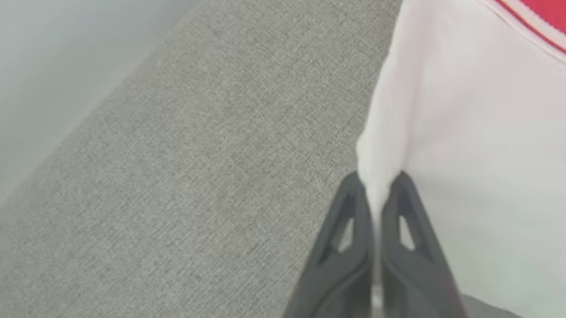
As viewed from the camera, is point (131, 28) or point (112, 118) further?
point (131, 28)

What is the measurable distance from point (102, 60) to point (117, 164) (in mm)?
238

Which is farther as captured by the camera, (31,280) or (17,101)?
(17,101)

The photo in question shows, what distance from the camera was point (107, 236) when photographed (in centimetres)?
29.8

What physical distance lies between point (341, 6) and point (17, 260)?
237 millimetres

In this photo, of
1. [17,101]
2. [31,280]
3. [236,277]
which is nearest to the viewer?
[236,277]

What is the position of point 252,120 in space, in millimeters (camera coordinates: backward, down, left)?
(-283, -22, 16)

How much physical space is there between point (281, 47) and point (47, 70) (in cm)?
28.7

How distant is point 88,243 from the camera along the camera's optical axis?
0.301m

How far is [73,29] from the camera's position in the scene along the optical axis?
1.574 feet

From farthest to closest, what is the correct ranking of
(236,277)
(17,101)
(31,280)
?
(17,101)
(31,280)
(236,277)

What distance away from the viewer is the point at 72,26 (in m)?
0.477

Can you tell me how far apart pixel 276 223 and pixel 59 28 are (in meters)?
0.321

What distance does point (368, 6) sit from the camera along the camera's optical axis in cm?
27.6

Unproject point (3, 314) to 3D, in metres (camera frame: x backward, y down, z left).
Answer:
(-0.311, 0.086, 0.152)

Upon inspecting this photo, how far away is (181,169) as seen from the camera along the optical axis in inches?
11.47

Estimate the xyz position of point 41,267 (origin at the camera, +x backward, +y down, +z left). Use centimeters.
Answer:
(-31.1, 6.1, 13.2)

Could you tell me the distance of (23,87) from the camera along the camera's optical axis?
19.32 inches

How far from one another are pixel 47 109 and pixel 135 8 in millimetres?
127

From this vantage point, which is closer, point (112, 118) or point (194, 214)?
point (194, 214)

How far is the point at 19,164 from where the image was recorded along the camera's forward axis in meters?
0.543

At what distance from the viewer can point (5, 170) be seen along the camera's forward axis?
540 millimetres

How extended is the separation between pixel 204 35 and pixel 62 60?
22.4cm
